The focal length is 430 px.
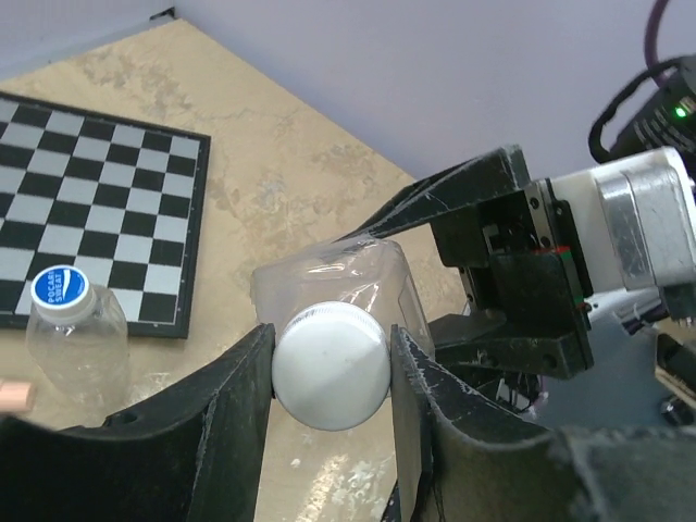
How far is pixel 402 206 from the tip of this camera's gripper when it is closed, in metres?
0.106

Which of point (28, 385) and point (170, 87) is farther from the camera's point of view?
point (170, 87)

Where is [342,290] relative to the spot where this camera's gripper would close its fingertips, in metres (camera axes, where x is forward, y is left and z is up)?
(0.034, -0.003, 0.013)

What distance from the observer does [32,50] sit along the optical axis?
0.600m

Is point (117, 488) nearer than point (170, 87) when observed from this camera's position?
Yes

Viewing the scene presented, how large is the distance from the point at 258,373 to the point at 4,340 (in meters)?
0.419

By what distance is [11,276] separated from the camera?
16.33 inches

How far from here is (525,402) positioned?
579mm

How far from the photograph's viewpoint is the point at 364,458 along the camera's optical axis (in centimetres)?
47.0

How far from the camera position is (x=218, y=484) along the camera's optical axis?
0.275 ft

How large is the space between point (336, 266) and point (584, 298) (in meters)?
0.123

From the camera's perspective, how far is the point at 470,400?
3.28 inches

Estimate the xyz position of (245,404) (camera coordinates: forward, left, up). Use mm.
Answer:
(104, 27, -34)

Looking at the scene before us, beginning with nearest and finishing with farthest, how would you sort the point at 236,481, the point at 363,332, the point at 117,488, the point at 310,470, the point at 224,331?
1. the point at 117,488
2. the point at 236,481
3. the point at 363,332
4. the point at 310,470
5. the point at 224,331

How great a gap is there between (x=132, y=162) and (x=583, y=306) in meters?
0.541

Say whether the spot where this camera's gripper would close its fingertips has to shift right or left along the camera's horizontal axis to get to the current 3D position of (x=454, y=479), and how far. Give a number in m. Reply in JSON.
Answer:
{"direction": "right", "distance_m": 0.021}

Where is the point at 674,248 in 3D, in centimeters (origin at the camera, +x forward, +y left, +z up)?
(14.4, -11.0, 0.5)

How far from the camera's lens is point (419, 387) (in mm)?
90

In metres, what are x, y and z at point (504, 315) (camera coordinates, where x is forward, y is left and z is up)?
(0.250, -0.088, -0.030)

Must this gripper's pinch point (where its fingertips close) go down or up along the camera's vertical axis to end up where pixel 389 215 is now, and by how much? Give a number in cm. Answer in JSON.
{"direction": "up", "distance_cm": 5.1}

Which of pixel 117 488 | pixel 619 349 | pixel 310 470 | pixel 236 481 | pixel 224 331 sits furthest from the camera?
pixel 619 349

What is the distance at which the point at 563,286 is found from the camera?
0.198 meters

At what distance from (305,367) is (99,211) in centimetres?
46.0

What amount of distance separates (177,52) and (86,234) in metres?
0.418

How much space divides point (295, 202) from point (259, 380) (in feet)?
1.755

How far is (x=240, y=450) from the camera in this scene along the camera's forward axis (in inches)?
3.95

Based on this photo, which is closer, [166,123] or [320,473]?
[320,473]
